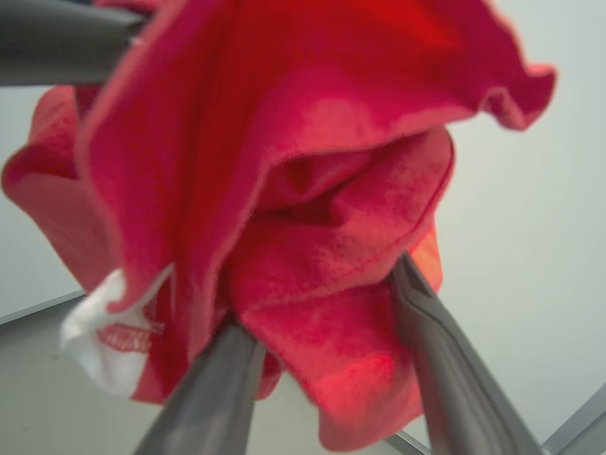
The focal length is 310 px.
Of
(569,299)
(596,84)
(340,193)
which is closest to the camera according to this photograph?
(340,193)

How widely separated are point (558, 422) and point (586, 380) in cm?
9.6

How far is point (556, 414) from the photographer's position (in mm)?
468

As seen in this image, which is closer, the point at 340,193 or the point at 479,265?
the point at 340,193

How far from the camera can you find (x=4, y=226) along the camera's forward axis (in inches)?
20.75

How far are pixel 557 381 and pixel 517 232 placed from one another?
27.0 centimetres

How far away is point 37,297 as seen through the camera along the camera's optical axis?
24.40 inches

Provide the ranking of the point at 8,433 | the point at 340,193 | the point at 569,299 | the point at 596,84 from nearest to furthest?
1. the point at 340,193
2. the point at 596,84
3. the point at 569,299
4. the point at 8,433

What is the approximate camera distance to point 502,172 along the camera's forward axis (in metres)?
0.465

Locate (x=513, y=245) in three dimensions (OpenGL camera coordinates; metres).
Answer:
(0.345, -0.028, -0.473)

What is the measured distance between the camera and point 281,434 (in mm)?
647

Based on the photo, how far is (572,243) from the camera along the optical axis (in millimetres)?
431

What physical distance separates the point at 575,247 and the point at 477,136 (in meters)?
0.228

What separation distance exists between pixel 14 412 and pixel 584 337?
3.304 feet

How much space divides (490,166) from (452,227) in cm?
11.4

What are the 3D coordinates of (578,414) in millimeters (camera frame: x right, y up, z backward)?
(472, -320, -450)

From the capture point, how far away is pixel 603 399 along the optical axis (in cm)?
43.0

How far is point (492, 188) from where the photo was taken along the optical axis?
47.6 centimetres

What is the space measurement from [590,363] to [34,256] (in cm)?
98.9

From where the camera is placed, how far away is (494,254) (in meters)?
0.490

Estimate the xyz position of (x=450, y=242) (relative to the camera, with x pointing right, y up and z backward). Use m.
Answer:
(0.260, -0.025, -0.523)

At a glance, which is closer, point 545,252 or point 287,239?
point 287,239

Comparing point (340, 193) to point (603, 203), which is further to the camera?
point (603, 203)
